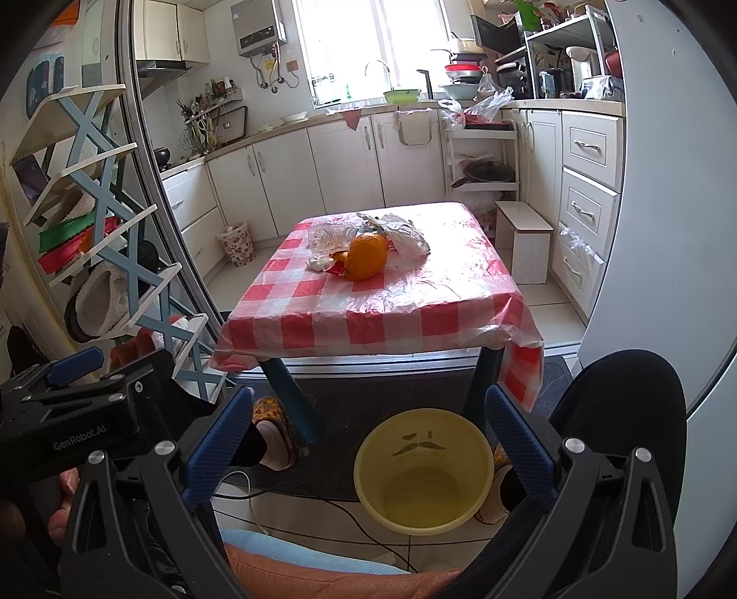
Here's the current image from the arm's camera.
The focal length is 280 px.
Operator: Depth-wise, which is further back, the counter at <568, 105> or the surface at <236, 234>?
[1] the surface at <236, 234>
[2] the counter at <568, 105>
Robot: [1] the surface at <236, 234>
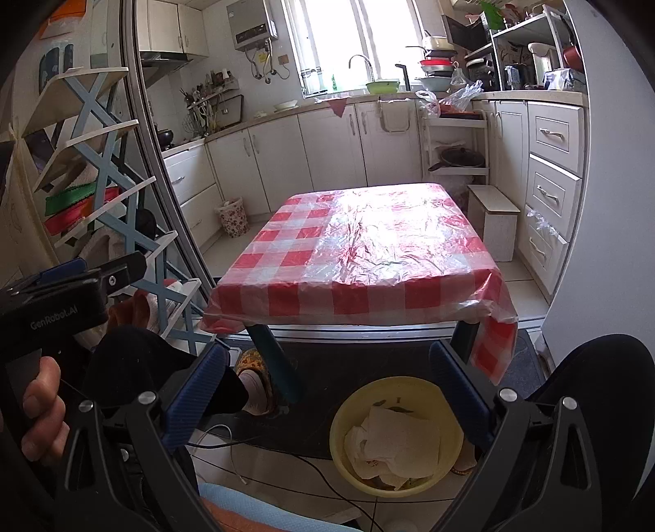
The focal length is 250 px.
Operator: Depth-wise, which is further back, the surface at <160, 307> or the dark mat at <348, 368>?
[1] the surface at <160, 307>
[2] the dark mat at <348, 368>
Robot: [2] the dark mat at <348, 368>
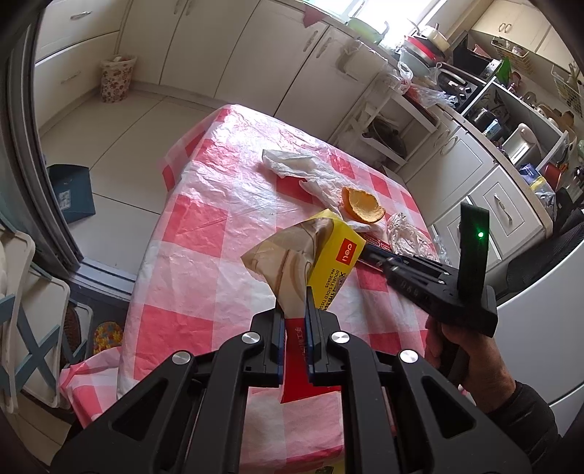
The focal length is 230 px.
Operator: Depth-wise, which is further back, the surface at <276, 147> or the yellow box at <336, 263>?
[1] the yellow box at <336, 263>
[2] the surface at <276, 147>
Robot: [2] the surface at <276, 147>
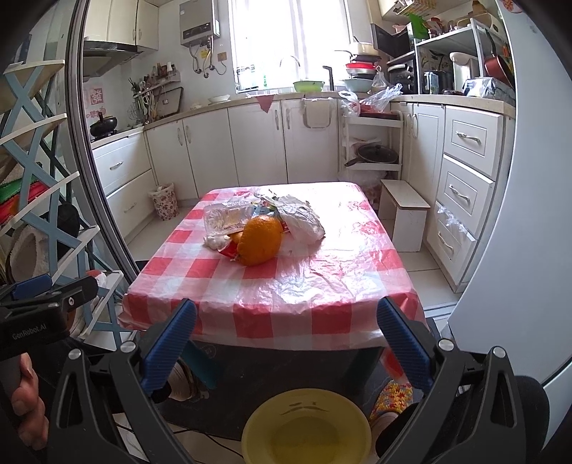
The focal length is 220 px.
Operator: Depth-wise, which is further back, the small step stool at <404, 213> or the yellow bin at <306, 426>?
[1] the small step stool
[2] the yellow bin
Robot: [1] the small step stool
